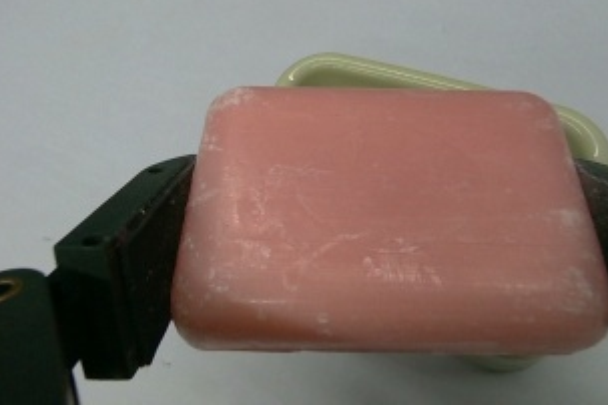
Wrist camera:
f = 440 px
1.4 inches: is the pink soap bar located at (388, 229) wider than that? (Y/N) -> Y.
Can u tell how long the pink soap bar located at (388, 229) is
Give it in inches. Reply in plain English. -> It's about 2.8 inches long.
